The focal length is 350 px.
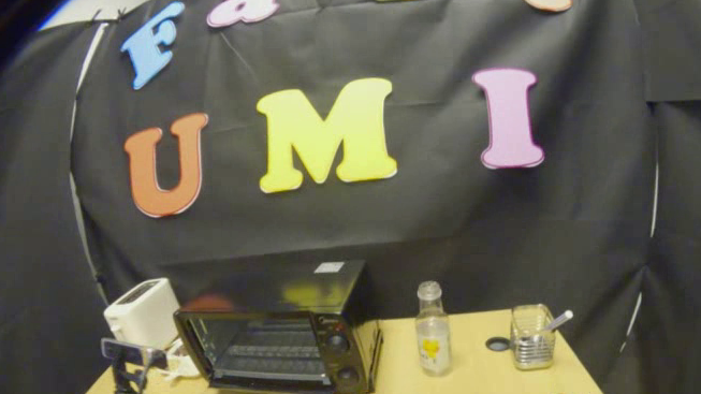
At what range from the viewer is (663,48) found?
1.946 ft

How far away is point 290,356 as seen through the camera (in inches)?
23.63

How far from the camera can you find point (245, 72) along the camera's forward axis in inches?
34.84

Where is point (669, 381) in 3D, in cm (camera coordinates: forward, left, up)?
(49.4, -84.6, -53.8)

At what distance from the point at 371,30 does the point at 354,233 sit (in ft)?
2.066

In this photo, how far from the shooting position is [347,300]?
1.701 ft

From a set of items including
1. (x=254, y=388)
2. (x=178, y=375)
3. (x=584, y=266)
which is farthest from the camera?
(x=584, y=266)

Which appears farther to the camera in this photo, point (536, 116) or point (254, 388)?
point (536, 116)

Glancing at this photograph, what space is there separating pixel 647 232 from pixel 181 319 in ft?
3.940

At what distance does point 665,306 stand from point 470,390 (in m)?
0.681

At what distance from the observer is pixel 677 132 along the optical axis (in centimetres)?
59.8

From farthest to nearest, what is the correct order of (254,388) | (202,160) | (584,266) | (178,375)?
(202,160), (584,266), (178,375), (254,388)

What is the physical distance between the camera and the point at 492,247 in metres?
0.814

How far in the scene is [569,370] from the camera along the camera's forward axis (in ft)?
1.423

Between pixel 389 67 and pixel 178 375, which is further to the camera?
pixel 389 67

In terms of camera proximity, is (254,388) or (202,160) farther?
(202,160)

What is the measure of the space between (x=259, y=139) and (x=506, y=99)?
0.640 metres

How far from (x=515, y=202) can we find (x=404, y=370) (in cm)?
54.2

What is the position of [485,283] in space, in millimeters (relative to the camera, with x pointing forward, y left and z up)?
(820, -350, -254)

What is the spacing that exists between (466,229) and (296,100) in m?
0.590

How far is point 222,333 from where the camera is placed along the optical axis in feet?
2.071

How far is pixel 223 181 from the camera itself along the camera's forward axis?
0.917 m

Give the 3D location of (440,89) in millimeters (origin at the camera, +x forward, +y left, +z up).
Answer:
(830, -207, 321)
